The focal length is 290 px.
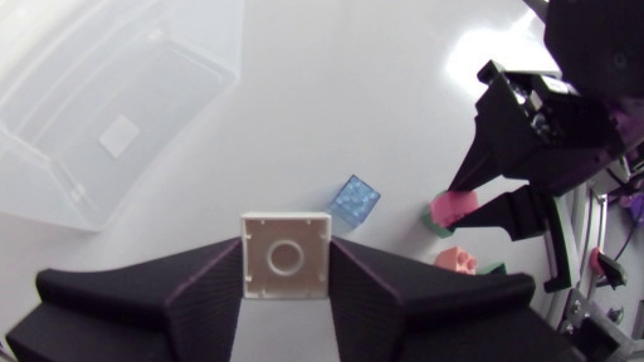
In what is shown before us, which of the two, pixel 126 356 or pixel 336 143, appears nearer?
pixel 126 356

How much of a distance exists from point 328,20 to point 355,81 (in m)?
0.11

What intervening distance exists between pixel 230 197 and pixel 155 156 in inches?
3.53

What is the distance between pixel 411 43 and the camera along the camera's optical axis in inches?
13.83

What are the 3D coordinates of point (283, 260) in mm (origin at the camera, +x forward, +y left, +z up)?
(97, 13, -28)

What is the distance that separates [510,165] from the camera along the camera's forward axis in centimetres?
15.3

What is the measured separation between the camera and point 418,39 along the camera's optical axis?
357 millimetres

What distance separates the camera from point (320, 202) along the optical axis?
0.25 metres

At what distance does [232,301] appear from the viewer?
0.08m

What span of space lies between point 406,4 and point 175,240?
46.9 cm

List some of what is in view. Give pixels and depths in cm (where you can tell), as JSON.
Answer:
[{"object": "clear plastic container", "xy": [83, 112]}, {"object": "small pink duplo brick", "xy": [452, 204], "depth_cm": 21.3}, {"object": "white square duplo brick", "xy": [287, 254], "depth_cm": 9.7}]

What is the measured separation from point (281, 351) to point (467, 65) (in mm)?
420

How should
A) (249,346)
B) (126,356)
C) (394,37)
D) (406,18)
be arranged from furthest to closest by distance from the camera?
(406,18) > (394,37) > (249,346) > (126,356)

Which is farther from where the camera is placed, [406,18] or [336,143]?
[406,18]

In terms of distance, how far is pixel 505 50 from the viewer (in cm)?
39.7

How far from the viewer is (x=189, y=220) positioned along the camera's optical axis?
228 mm

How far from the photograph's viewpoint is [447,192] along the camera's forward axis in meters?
0.22

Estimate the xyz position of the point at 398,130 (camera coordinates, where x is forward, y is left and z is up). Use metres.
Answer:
(0.293, -0.082, 0.053)
